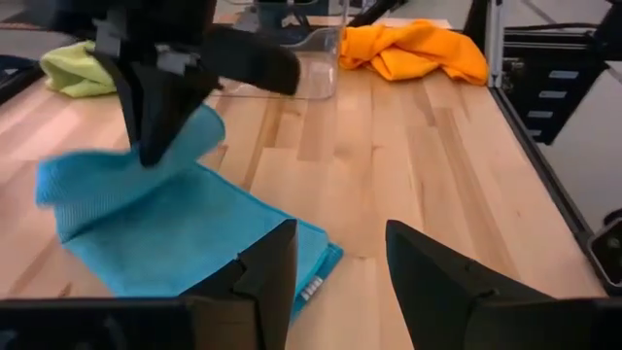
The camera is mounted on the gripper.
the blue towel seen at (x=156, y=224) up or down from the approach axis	down
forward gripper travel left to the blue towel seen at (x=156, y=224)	0.164 meters
